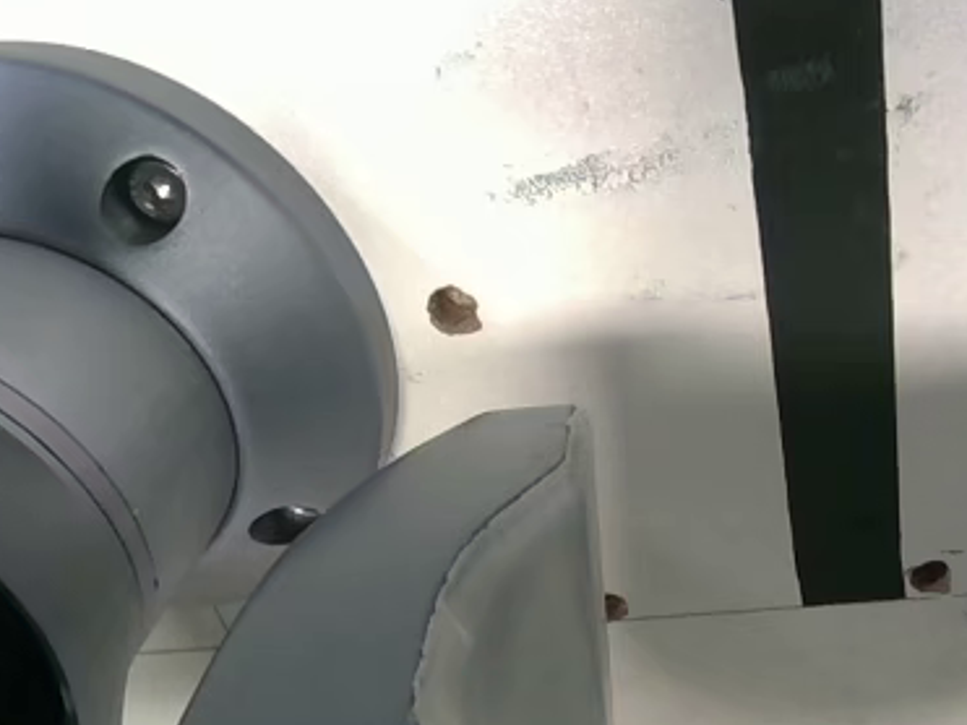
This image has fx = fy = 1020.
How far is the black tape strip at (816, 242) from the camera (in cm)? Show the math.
True size ≈ 2.0 cm
Endpoints: (761, 245), (889, 239)
Size in pixels = √((889 − 761)² + (245 − 239)²) = 128 px
Depth = focal length × true size ÷ size in pixels = 1020 × 2.0 ÷ 128 = 15.9 cm
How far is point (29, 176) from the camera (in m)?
0.151
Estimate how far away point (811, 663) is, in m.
0.215
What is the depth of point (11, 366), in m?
0.137
